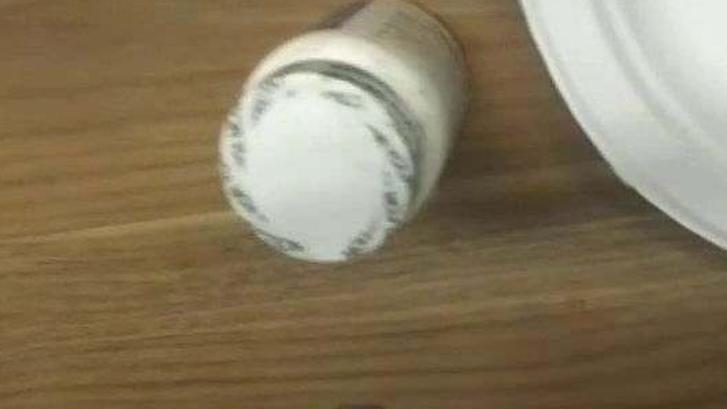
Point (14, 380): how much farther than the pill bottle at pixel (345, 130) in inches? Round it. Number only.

6

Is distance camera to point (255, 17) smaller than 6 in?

nope

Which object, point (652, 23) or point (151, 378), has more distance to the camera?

point (151, 378)

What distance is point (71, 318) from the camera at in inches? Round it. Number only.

13

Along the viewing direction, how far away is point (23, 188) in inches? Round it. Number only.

12

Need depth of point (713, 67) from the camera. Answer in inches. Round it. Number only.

10

